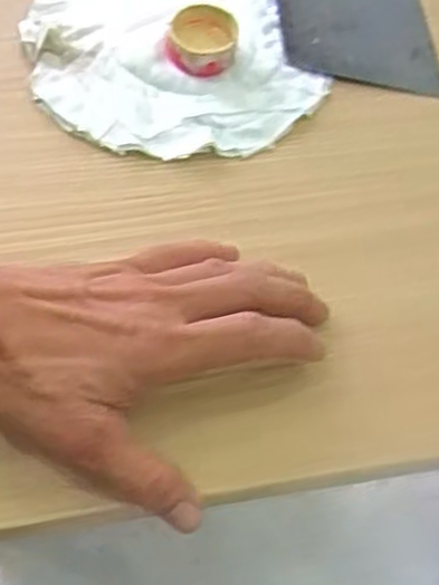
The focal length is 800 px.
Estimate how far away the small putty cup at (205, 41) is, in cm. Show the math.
Edge pixels: (164, 41), (238, 41)
Physical span ≈ 4.2 cm
Apparent span = 238 − 164 = 74 px
Depth = focal length × physical span ÷ apparent span = 800 × 4.2 ÷ 74 = 45.4 cm
